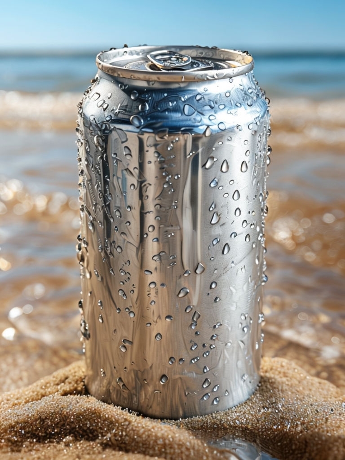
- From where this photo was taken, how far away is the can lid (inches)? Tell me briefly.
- Somewhere near 10.7 in.
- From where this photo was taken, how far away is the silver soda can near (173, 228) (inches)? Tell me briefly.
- Somewhere near 10.4 in.
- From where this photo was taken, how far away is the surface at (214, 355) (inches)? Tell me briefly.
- Somewhere near 11.2 in.
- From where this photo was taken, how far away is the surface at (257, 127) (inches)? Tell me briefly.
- Somewhere near 10.4 in.
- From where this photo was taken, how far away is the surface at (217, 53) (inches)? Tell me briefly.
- Somewhere near 11.3 in.
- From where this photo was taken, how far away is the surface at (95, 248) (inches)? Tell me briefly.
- Somewhere near 11.1 in.
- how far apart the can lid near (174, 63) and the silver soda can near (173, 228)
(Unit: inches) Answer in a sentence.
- I'd say 2.2 in.
